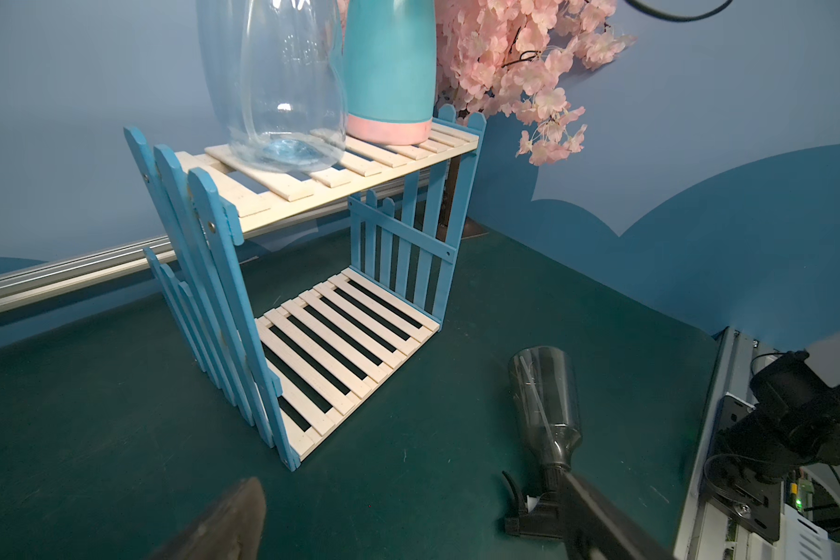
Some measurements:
Where does the teal bottle located at 389,33 sit laterally compared with the fingertips?
Something like 0.016 meters to the left.
What's the remaining forward stroke to the white-slatted blue shelf rack located at 296,364?
0.257 meters in the pointing direction.
Tell me the along-axis distance from the gripper's tips to the teal bottle located at 389,33.
About 0.226 meters.
To get my fingers lined up with the white-slatted blue shelf rack located at 296,364, which way and how far do I move sideways?
Looks like 0.146 meters to the left.
